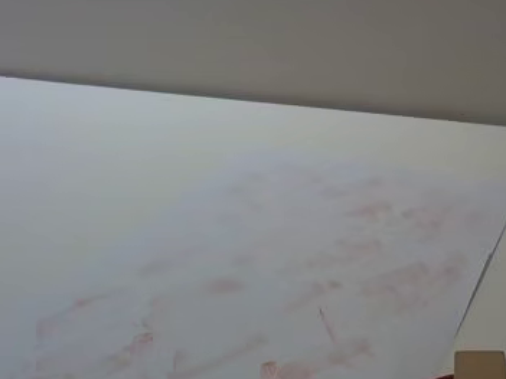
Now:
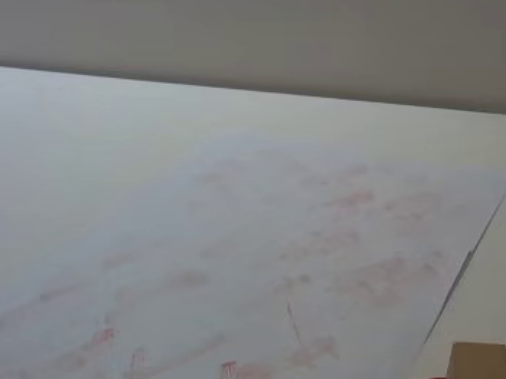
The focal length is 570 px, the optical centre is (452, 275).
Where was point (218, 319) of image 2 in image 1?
[257, 321]
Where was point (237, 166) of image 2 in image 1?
[264, 176]
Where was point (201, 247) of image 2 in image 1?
[235, 253]
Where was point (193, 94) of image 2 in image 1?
[216, 108]
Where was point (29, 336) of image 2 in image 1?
[73, 338]
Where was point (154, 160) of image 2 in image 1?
[183, 171]
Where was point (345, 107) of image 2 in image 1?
[365, 120]
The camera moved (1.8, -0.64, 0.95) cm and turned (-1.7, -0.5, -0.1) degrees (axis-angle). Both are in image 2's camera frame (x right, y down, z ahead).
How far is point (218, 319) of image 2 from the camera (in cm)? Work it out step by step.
In image 1: (257, 321)
Lens distortion: small
With the camera's turn undone = (257, 321) rotated by (1.7, 0.5, 0.1) degrees = (263, 304)
Shift in x = 263 - 218 = 45 px
Pixels from centre = 263 - 452 = -189 px
Depth = (focal length * move right - pixels from centre * move ahead) / shift = (570 * 1.8 - (-189) * 0.95) / 45 = (1026 - (-179.55)) / 45 = 1205.55 / 45 = 26.8 cm
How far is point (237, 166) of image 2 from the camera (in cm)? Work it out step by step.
In image 1: (264, 176)
Lens distortion: small
With the camera's turn undone = (264, 176) rotated by (1.7, 0.5, 0.1) degrees = (269, 158)
Shift in x = 269 - 237 = 32 px
Pixels from centre = 269 - 452 = -183 px
Depth = (focal length * move right - pixels from centre * move ahead) / shift = (570 * 1.8 - (-183) * 0.95) / 32 = (1026 - (-173.85)) / 32 = 1199.85 / 32 = 37.5 cm
